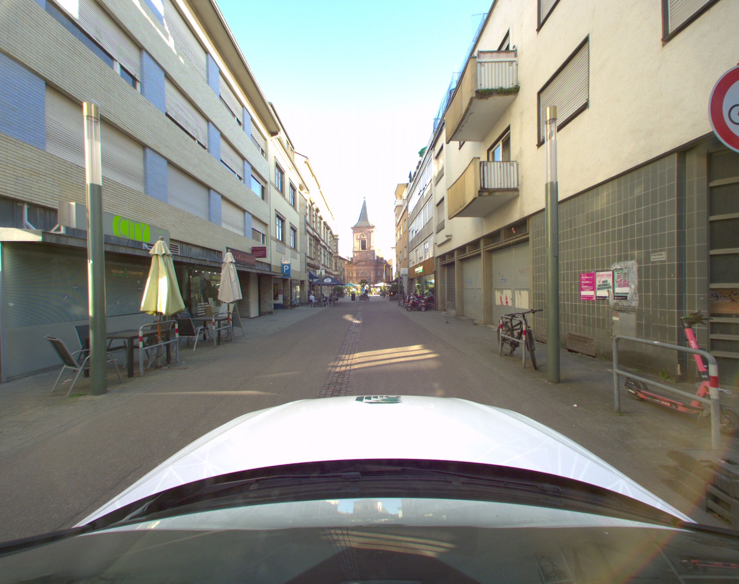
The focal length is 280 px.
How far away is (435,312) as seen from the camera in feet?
58.9

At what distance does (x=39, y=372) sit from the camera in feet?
17.4

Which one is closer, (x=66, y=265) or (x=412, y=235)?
(x=66, y=265)

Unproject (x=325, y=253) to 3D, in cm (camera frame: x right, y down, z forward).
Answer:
(-797, -583, 4476)

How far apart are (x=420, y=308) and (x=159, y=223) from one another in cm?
1527

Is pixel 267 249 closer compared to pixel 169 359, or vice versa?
pixel 169 359

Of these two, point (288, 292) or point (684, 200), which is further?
point (288, 292)

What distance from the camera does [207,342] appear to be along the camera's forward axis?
780 cm

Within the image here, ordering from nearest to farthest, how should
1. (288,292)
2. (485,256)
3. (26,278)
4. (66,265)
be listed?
1. (26,278)
2. (66,265)
3. (485,256)
4. (288,292)

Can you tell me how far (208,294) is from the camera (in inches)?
605

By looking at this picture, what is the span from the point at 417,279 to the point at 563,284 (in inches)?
804

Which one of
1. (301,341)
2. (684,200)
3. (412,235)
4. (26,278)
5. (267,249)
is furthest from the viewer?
(412,235)

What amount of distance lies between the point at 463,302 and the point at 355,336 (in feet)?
26.0

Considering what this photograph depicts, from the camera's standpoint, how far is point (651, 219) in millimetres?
4772

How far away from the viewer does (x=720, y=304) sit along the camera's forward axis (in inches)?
165

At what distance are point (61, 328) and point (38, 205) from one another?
244cm

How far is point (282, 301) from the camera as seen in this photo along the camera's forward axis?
23364mm

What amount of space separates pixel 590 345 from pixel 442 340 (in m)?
3.61

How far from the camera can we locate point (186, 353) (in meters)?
7.00

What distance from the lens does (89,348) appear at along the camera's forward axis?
5254mm

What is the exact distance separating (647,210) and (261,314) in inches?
734

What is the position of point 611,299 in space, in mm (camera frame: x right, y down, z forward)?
(4749, 186, 5557)

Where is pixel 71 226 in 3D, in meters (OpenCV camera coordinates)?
(-5.92, -1.23, 5.40)
